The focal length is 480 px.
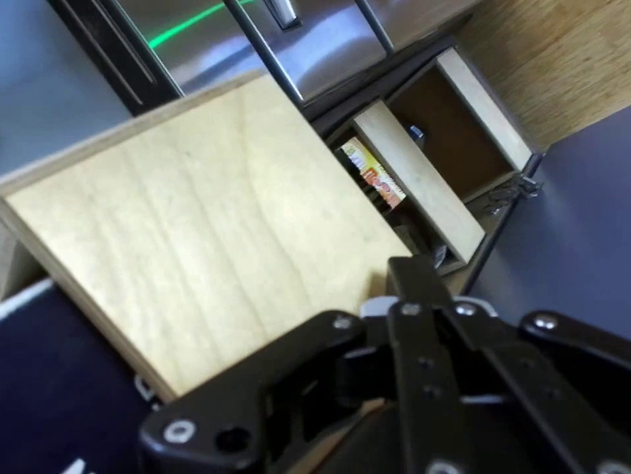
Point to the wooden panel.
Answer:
(204, 224)

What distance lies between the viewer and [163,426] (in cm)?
8.6

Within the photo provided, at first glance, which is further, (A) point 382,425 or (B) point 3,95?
(B) point 3,95

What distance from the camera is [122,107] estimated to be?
508 mm

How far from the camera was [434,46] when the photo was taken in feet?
3.606

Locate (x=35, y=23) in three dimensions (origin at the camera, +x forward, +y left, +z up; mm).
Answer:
(484, 279, 212)

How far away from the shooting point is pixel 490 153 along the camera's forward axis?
1150mm

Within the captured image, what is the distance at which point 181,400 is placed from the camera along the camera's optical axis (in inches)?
3.68

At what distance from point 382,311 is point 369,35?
639 millimetres

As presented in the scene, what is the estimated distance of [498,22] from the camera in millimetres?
1199

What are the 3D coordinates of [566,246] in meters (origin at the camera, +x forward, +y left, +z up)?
(0.754, -0.394, -0.015)

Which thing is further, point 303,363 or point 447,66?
point 447,66

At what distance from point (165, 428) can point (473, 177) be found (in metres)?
1.219

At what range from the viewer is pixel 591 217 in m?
0.787

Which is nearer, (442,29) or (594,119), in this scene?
(442,29)

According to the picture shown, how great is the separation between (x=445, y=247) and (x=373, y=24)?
1.344 feet

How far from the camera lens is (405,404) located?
85 mm

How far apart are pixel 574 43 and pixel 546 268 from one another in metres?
0.693
